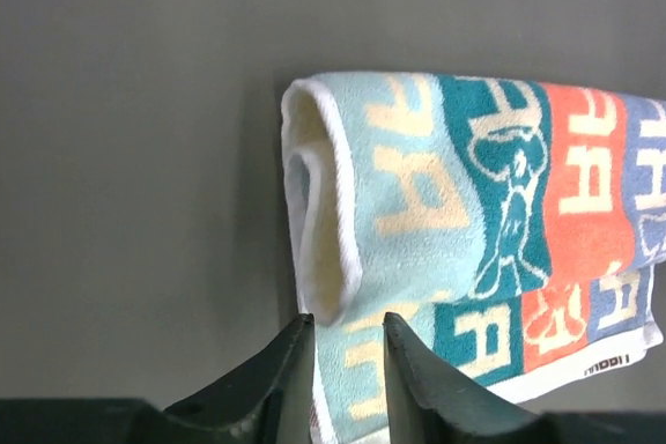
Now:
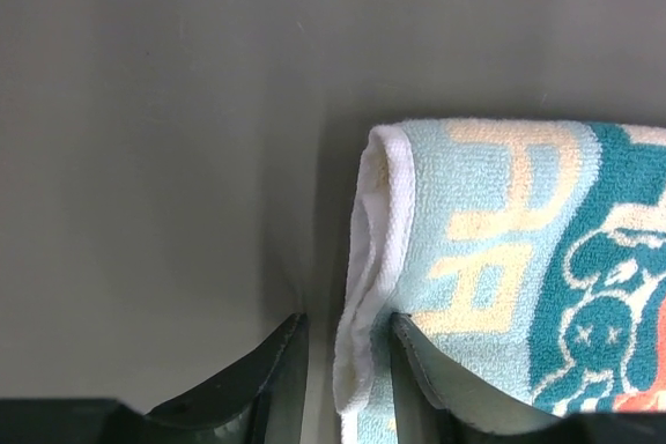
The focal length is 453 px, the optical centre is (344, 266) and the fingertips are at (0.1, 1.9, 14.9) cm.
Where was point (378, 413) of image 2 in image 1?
[334, 351]
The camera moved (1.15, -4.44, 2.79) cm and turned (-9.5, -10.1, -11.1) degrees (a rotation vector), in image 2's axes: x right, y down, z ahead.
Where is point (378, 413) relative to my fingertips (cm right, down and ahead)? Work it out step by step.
Same point in image 1: (334, 351)
Lens distortion: small
Without the rotation = (334, 351) rotated by (9.5, 10.1, 11.1) degrees = (405, 280)
Parallax in y = 280 - 413 = -133 px
Pixels from centre = 280 - 266 = 14 px
Depth = (focal length * move down - pixels from centre * move ahead) / parallax = (453 * (-4.44) - 14 * 2.79) / (-133) = (-2011.32 - 39.06) / (-133) = -2050.38 / (-133) = 15.4 cm
Right of the camera = (x - centre x) * depth / focal length = (378 - 344) * 15.4 / 453 = 1.2 cm
Down from the camera = (y - centre y) * depth / focal length = (413 - 266) * 15.4 / 453 = 5.0 cm
From the fingertips = (right, down, depth) - fingertips = (1.2, 5.0, 15.4) - (0.1, 1.9, 14.9) = (1.1, 3.1, 0.5) cm
Between the fingers? no
